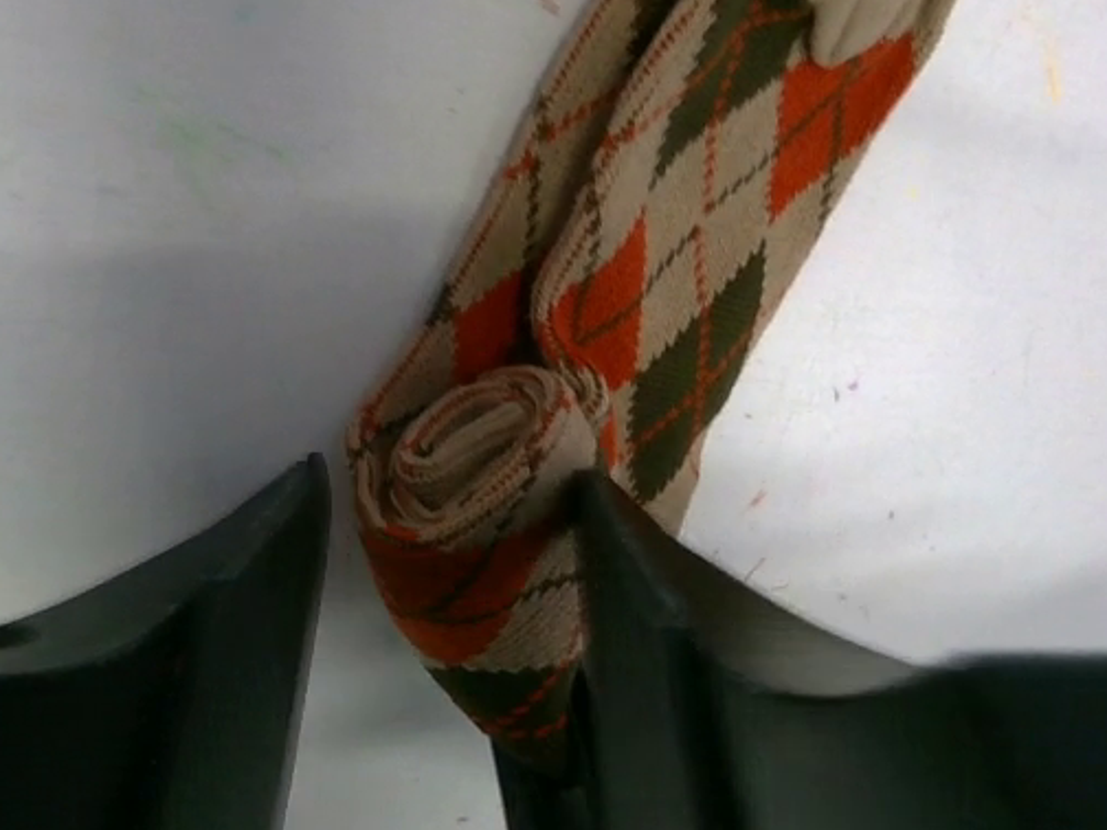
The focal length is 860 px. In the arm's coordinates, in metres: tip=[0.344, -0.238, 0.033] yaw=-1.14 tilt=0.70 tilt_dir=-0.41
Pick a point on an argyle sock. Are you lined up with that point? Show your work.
Argyle sock: at (692, 137)
Where the gripper would land if lowered vertically: (452, 485)
Error right in the picture ≈ 0.056 m
Error up in the picture ≈ 0.053 m
Picture right, in the arm's axes = (cos(yaw), sin(yaw)) = (cos(-1.14), sin(-1.14)) = (0.418, -0.909)
Picture up, in the arm's axes = (-sin(yaw), cos(yaw)) = (0.909, 0.418)
Move = error right × picture right + error up × picture up = 0.056 × (0.418, -0.909) + 0.053 × (0.909, 0.418) = (0.072, -0.029) m
Target = tip + move = (0.344, -0.238) + (0.072, -0.029) = (0.416, -0.267) m
Distance to move = √(0.072² + (-0.029)²) = 0.078 m
Lined up (within 0.02 m)? 0.078 ≥ 0.02, so no
